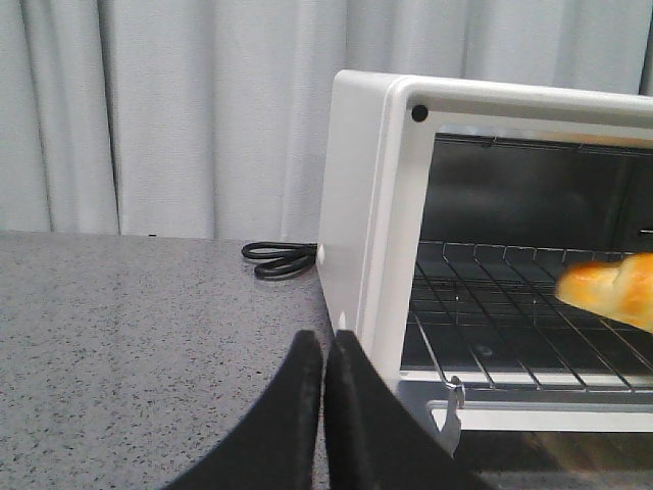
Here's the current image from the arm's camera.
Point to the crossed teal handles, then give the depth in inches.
I don't see the crossed teal handles anywhere in the frame.

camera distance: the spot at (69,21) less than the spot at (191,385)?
Nope

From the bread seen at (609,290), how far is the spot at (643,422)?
Around 2.8 inches

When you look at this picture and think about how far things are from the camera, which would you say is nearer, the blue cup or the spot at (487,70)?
I can't find the blue cup in this picture.

